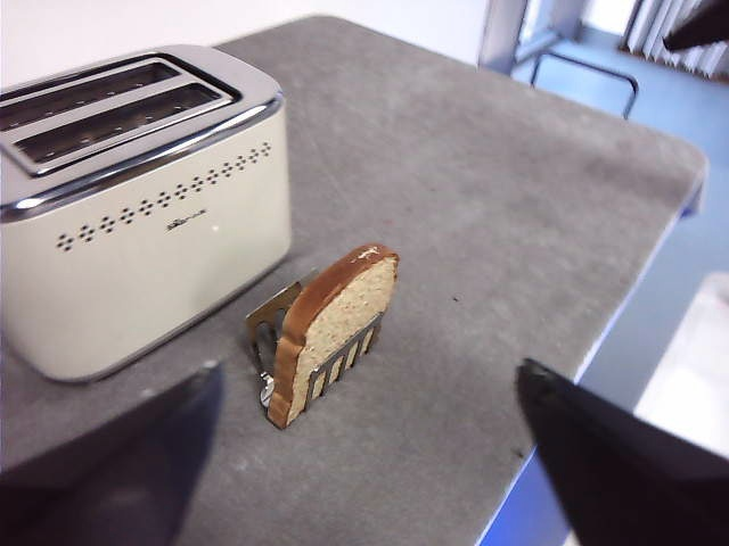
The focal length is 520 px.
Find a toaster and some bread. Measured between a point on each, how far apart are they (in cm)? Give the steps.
Toaster: at (145, 209), depth ≈ 35.0 cm
Bread: at (340, 302), depth ≈ 32.3 cm
Offset in the image plane ≈ 14.6 cm
Depth offset = 35.0 - 32.3 = 2.7 cm
Distance = sqrt(offset in the image plane^2 + depth offset^2) = sqrt(14.6^2 + 2.7^2) = 14.8 cm
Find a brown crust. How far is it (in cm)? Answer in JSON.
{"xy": [337, 275], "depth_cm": 31.5}
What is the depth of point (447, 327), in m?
0.48
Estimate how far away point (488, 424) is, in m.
0.41
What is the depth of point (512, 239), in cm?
58.5
